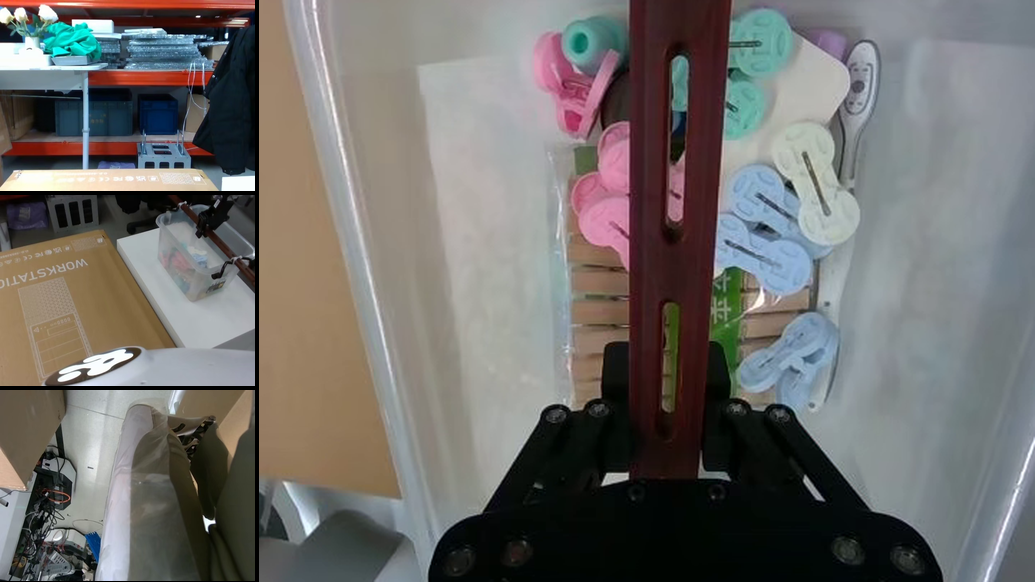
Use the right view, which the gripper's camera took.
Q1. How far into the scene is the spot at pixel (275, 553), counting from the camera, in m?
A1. Maybe 0.569 meters.

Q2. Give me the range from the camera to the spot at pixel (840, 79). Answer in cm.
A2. 24.2 centimeters or so.

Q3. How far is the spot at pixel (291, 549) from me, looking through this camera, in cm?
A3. The camera is 58.3 centimeters from the spot at pixel (291, 549).

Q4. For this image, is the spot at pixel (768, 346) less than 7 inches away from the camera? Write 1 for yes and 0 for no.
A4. 0

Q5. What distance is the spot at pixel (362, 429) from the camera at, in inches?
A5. 18.2 inches or so.

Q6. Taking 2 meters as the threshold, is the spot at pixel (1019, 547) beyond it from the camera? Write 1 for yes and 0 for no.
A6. 0

